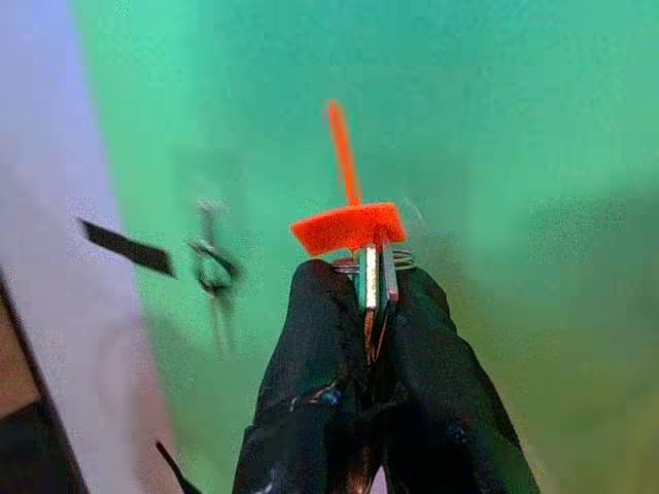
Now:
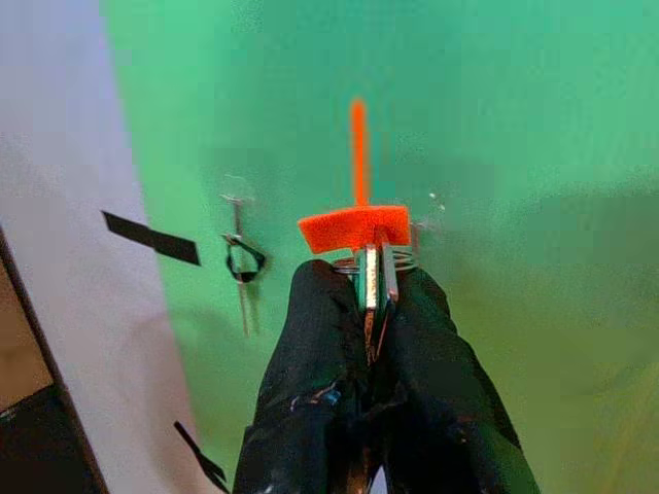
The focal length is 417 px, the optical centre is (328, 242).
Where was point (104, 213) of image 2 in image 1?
[81, 221]
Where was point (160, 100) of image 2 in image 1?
[130, 105]
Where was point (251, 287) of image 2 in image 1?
[223, 300]
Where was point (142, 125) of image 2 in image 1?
[114, 131]
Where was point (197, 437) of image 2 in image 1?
[176, 456]
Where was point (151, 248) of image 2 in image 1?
[127, 258]
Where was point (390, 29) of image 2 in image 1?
[353, 27]
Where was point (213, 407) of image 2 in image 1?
[191, 424]
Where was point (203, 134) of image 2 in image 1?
[172, 140]
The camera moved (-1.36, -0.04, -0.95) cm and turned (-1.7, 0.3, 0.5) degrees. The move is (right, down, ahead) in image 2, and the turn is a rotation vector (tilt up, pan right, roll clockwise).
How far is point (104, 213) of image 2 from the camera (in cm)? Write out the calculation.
Same point in image 1: (81, 221)
Lens distortion: small
With the camera's turn undone = (81, 221) rotated by (1.7, -0.3, -0.5) degrees = (77, 211)
Parallax in x = 77 − 104 = -27 px
Pixels from centre = 77 − 328 = -251 px
Depth = (focal length × move right − pixels from centre × move ahead) / parallax = (417 × (-1.36) − (-251) × (-0.95)) / (-27) = (-567.12 − 238.45) / (-27) = -805.57 / (-27) = 29.8 cm
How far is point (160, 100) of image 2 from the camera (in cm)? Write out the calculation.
Same point in image 1: (130, 105)
Lens distortion: small
With the camera's turn undone = (130, 105) rotated by (1.7, -0.3, -0.5) degrees = (124, 93)
Parallax in x = 124 − 160 = -36 px
Pixels from centre = 124 − 328 = -204 px
Depth = (focal length × move right − pixels from centre × move ahead) / parallax = (417 × (-1.36) − (-204) × (-0.95)) / (-36) = (-567.12 − 193.8) / (-36) = -760.92 / (-36) = 21.1 cm
